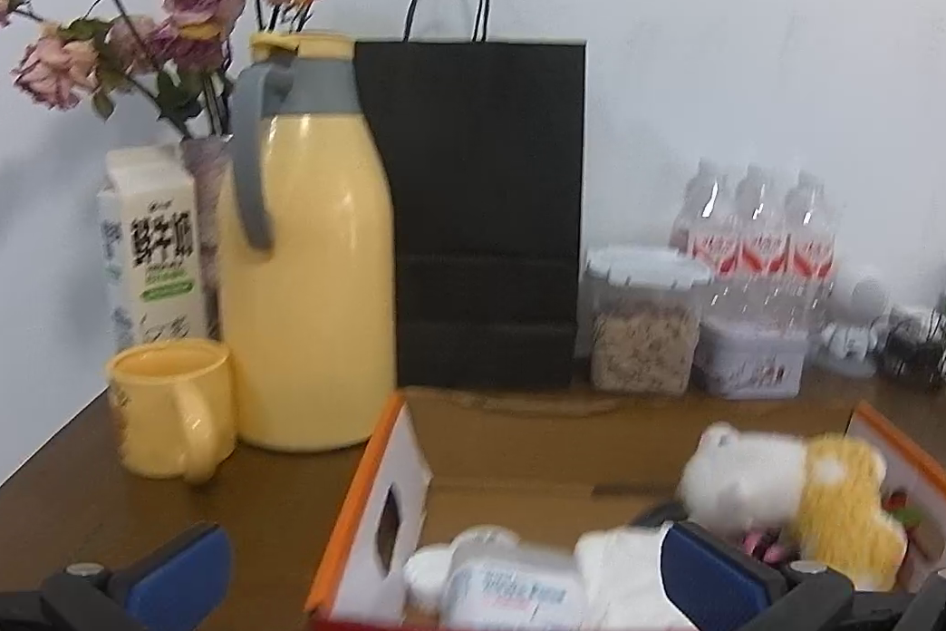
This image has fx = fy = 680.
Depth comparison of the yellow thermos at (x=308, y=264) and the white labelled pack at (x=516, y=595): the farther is the yellow thermos.
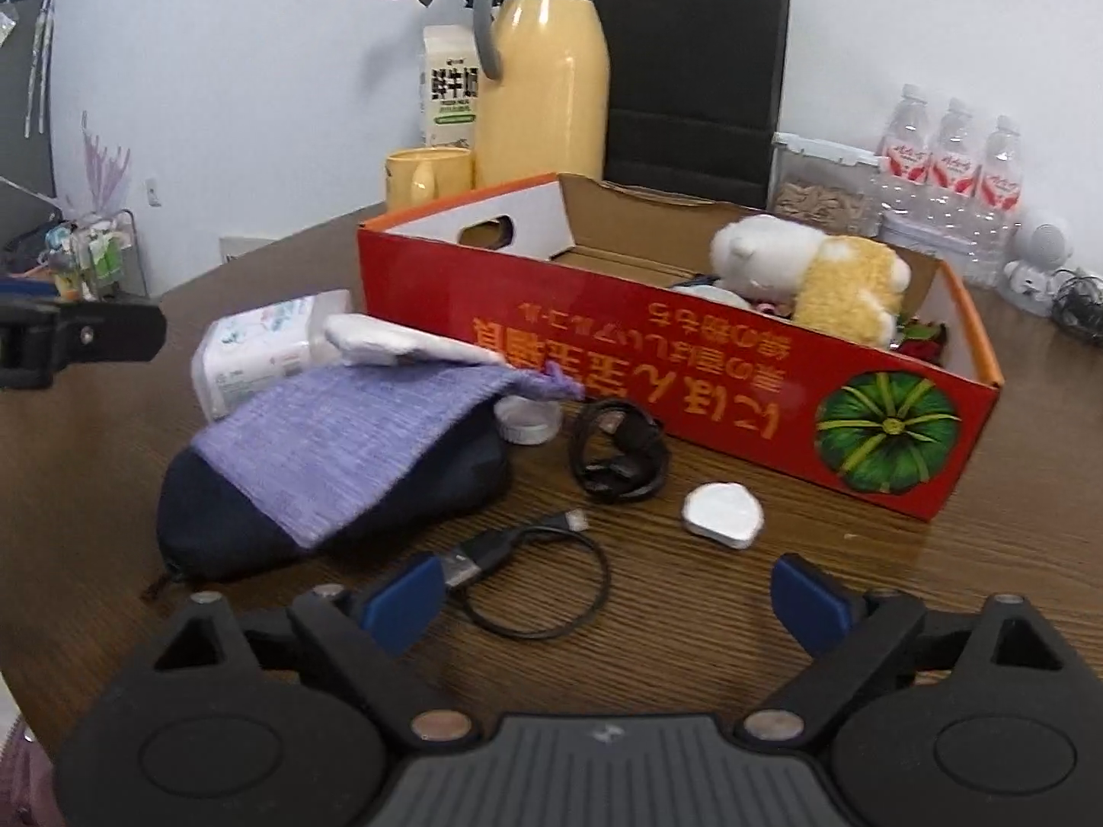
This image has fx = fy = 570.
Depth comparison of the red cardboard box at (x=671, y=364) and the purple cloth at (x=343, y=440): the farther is the red cardboard box.
